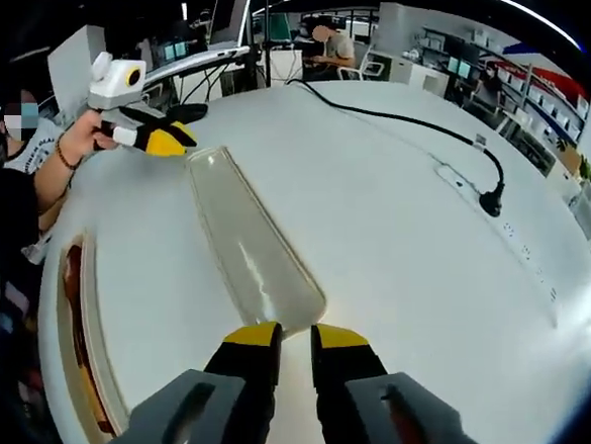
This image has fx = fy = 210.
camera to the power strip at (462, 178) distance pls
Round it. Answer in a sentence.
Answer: The distance between the lens and the power strip at (462, 178) is 24 cm.
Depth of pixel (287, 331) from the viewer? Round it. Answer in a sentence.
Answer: The distance from the camera to pixel (287, 331) comes out to 13 cm.
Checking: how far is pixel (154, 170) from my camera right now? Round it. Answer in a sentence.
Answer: In this image, the depth of pixel (154, 170) is roughly 25 cm.
